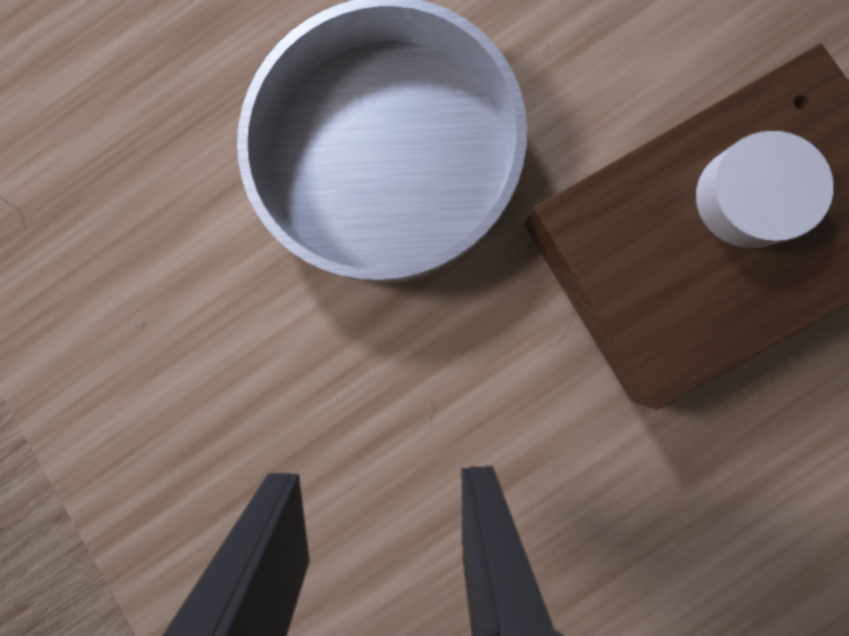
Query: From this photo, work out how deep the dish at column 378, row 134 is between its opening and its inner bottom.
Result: 1.4 centimetres.
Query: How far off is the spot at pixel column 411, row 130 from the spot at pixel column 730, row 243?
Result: 10.8 centimetres.
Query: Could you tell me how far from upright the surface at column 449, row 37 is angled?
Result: 5°.
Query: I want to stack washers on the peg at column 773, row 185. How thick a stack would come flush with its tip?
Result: 0.9 centimetres.
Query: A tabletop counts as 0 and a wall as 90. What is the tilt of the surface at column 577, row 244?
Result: 0°.
